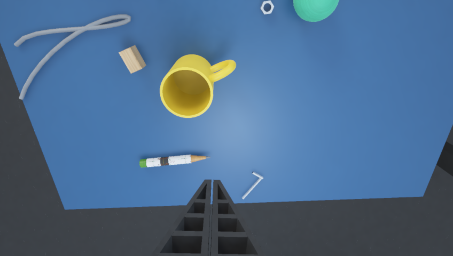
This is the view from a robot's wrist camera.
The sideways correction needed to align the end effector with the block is 12 cm to the left.
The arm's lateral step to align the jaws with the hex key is 7 cm to the right.
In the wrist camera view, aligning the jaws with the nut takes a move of 7 cm to the right and 7 cm up.
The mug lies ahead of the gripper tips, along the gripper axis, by 31 cm.
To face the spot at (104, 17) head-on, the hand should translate 15 cm to the left and 6 cm up.
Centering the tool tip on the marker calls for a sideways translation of 8 cm to the left.
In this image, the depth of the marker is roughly 44 cm.
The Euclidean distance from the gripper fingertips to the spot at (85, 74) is 37 cm.
